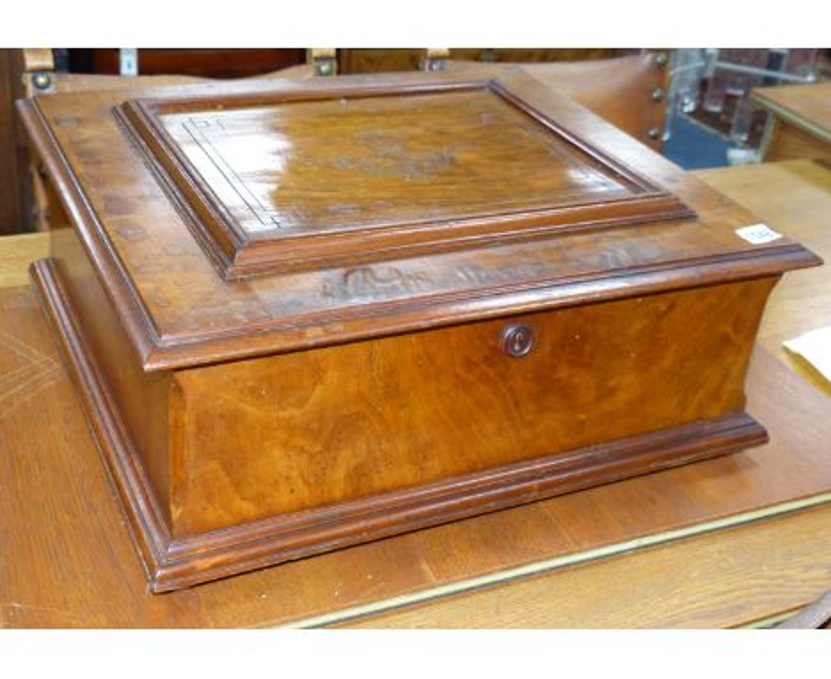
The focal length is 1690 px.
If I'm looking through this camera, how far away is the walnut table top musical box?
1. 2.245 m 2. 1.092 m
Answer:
2
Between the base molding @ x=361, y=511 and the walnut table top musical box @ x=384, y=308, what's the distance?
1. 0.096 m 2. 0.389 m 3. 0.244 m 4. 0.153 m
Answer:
4
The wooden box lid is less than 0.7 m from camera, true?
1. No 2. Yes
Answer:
1
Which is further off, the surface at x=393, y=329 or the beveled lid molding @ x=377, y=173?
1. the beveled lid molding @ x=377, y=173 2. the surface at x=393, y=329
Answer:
1
